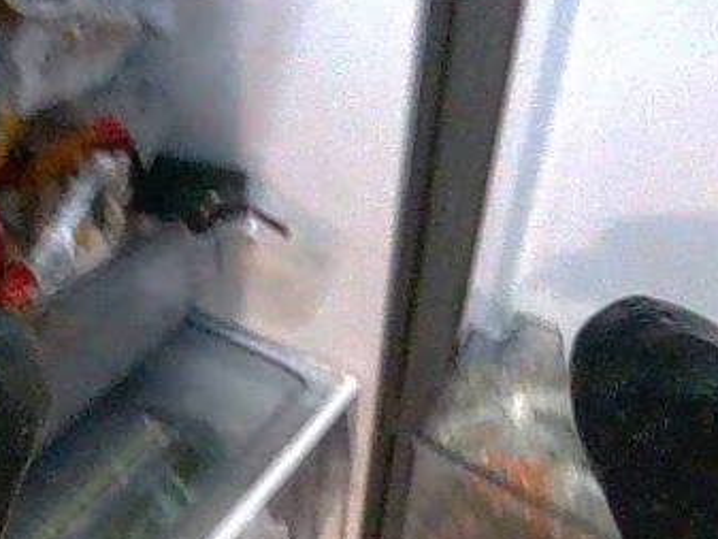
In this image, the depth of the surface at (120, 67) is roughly 19.0 inches.
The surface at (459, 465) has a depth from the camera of 17.0 inches.
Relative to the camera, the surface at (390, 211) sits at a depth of 20.0 inches.
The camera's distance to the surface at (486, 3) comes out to 16.2 inches.
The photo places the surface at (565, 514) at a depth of 16.6 inches.
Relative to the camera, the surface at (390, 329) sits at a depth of 22.2 inches.
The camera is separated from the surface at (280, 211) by 21.4 inches.
